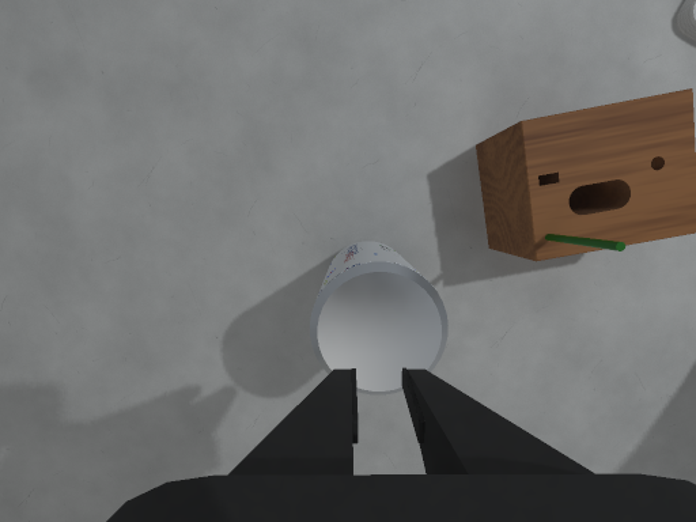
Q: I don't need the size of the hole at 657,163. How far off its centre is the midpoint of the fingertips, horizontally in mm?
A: 184
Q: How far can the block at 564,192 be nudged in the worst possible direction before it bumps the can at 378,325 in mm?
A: 67
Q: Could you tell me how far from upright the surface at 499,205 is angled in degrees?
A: 0
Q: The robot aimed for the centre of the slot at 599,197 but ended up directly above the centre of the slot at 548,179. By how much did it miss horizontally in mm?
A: 32
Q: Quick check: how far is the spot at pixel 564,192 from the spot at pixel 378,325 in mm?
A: 136
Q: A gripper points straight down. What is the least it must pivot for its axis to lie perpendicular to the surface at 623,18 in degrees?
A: 0
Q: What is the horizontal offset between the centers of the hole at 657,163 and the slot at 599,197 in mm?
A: 36
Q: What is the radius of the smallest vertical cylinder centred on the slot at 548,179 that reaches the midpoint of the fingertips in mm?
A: 127
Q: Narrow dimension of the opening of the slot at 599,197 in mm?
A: 17
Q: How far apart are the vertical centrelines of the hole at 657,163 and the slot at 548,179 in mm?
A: 61
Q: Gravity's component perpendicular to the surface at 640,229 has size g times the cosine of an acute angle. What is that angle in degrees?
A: 0
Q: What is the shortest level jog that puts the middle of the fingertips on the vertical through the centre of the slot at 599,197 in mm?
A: 148
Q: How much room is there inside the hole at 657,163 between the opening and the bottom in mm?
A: 6
